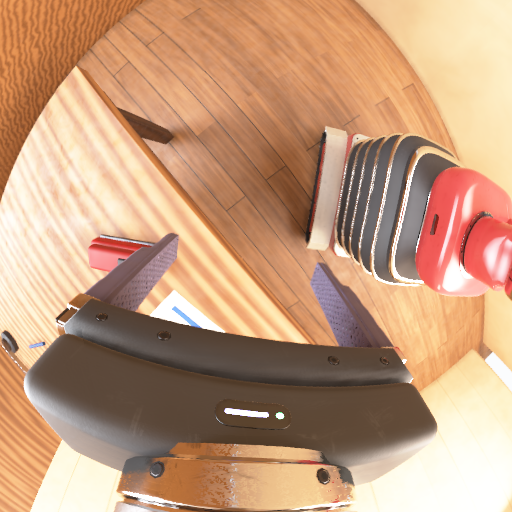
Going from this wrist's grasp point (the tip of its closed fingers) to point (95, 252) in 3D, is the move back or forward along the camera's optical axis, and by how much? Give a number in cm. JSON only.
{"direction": "forward", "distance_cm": 17.9}

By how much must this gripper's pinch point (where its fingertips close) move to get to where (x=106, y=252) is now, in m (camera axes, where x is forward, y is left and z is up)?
(0.181, 0.289, 0.011)

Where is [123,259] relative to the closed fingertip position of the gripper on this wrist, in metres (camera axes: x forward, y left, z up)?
(0.182, 0.246, -0.003)

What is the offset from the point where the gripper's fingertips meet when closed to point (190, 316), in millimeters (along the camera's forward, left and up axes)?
(303, 145, -138)

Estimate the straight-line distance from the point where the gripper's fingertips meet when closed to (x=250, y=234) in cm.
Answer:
102.0

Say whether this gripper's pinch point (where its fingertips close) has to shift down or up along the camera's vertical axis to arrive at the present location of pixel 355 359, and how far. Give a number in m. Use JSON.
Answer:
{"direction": "down", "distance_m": 0.035}

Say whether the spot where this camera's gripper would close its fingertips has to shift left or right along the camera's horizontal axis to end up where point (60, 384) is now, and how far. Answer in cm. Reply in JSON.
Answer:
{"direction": "left", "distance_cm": 4.0}

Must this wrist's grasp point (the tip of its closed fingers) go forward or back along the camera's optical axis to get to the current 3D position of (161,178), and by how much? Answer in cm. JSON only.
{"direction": "forward", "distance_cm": 19.6}

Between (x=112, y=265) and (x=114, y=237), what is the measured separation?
0.240 feet

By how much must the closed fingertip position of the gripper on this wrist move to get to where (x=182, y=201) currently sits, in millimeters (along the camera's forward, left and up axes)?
(213, 134, 110)

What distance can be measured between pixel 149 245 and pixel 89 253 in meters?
0.136

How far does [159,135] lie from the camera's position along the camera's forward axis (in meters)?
0.875

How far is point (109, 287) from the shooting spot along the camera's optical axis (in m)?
0.097

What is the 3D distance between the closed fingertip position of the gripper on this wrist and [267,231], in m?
1.020

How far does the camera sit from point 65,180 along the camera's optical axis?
388 mm

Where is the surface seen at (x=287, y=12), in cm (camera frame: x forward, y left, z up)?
(75.5, -17.8, 137.3)

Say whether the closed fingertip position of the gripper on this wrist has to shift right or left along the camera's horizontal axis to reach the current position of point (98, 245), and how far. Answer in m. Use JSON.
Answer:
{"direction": "left", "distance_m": 0.319}

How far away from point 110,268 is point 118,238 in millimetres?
73

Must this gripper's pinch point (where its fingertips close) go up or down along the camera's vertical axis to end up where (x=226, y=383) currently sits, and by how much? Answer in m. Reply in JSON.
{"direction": "down", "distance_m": 0.031}

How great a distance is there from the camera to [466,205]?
34.2 cm
